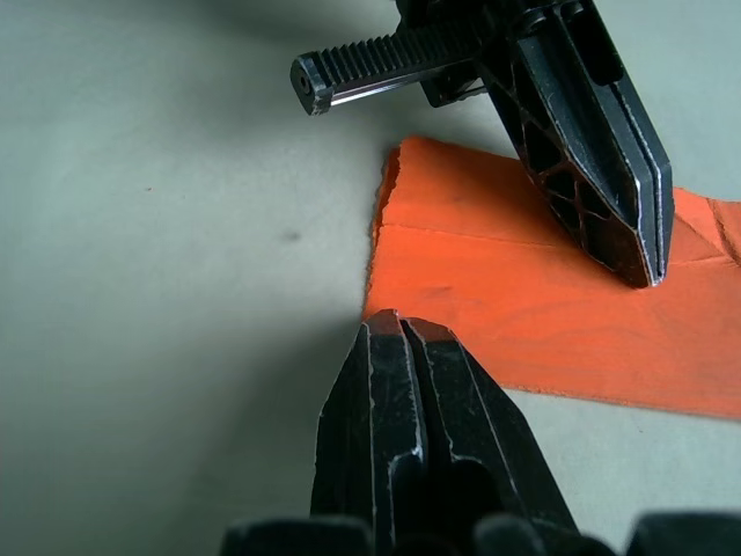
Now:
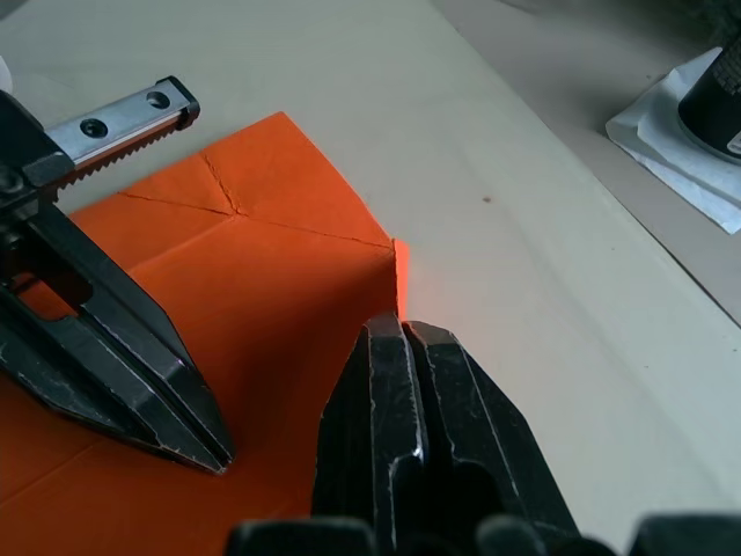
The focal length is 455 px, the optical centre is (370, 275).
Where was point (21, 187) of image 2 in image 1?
moved
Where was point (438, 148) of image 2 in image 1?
out of view
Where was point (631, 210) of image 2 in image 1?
out of view
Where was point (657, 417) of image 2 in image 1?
out of view
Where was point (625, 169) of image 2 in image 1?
out of view
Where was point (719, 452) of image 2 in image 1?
out of view
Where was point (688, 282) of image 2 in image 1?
out of view
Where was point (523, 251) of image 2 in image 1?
out of view
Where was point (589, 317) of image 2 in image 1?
out of view
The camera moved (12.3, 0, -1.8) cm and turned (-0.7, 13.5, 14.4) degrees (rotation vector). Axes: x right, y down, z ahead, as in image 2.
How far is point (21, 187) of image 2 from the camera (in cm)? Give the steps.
Match in image 1: it moved, so can't triangulate
Estimated depth ≈ 9.6 cm
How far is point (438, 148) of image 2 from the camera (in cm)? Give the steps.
Match in image 1: out of view, so can't triangulate
Estimated depth ≈ 20.3 cm
